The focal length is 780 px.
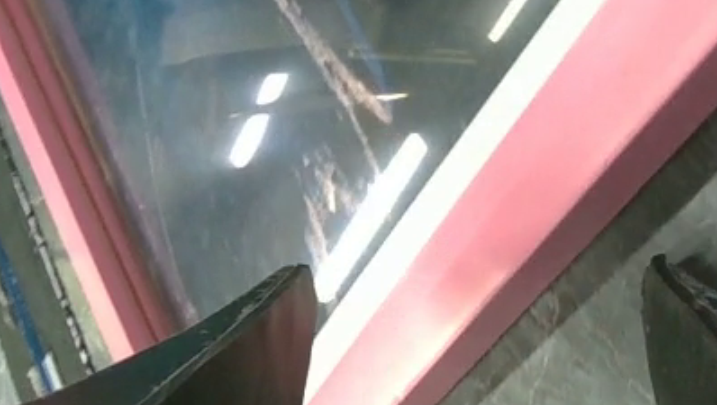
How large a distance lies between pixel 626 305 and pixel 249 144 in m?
0.14

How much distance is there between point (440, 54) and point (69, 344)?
0.32m

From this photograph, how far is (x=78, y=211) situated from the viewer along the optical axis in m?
0.34

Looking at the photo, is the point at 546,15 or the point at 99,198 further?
the point at 99,198

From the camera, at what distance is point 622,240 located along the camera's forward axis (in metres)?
0.15

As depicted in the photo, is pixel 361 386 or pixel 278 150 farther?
pixel 278 150

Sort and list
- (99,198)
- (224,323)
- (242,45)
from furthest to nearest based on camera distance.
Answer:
1. (99,198)
2. (242,45)
3. (224,323)

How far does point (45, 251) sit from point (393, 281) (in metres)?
0.31

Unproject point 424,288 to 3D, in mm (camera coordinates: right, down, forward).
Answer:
(15, 19, 175)

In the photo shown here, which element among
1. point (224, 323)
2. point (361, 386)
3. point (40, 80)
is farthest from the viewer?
point (40, 80)

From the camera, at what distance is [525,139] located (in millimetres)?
147

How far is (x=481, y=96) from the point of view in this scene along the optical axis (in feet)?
0.56

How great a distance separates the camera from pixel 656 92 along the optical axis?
0.405ft

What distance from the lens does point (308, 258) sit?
9.19 inches

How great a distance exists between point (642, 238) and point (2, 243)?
0.44 metres

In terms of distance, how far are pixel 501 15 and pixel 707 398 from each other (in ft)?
0.32

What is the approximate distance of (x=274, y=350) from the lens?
0.12 meters

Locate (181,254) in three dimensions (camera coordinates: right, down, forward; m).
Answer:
(-0.064, 0.019, 0.304)

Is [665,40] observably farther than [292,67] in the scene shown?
No

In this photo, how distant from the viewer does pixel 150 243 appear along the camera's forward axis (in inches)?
12.71

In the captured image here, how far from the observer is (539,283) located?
16.4cm

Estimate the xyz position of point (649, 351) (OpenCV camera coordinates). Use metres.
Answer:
(0.054, 0.028, 0.138)

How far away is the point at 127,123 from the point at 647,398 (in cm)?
24.1
